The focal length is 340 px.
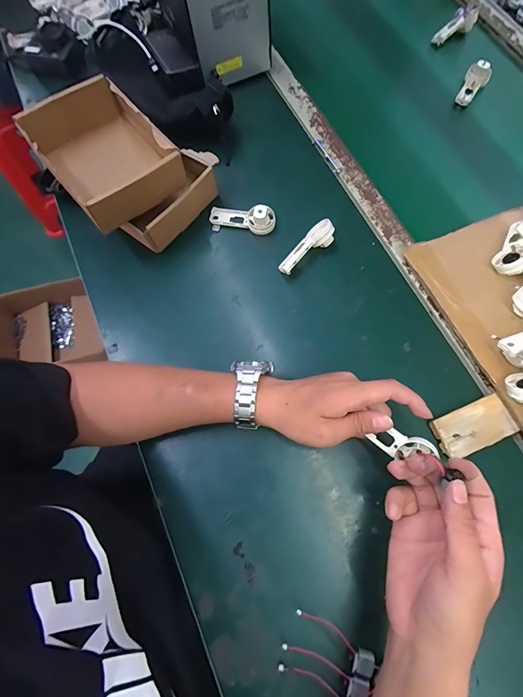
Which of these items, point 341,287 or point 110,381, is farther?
point 341,287

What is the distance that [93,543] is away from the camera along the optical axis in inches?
11.21

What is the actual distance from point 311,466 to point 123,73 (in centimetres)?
71.2

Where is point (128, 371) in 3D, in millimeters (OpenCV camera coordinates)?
(-143, 25, 376)

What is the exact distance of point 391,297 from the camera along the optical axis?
443 mm

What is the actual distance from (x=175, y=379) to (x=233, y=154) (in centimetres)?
38.6

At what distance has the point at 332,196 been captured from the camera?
19.58 inches

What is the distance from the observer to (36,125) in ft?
1.55

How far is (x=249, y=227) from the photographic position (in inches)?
19.16

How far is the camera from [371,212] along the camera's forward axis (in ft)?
1.60

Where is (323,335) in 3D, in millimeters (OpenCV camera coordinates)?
(82, -17, 436)

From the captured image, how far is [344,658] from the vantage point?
32.5 centimetres

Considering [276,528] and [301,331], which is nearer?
[276,528]

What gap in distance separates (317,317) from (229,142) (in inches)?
12.98

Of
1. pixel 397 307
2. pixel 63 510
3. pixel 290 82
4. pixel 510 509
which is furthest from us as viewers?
pixel 290 82

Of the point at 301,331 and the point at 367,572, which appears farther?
the point at 301,331

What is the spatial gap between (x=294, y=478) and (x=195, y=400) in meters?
0.15

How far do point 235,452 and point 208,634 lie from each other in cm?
17.8

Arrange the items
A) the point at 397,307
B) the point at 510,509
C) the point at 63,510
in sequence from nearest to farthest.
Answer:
the point at 63,510 < the point at 510,509 < the point at 397,307

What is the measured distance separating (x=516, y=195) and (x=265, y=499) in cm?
63.8

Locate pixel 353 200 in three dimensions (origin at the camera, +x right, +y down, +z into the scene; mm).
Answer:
(140, -220, 495)

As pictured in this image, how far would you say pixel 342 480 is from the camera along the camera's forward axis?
380mm

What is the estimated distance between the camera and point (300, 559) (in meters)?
0.36
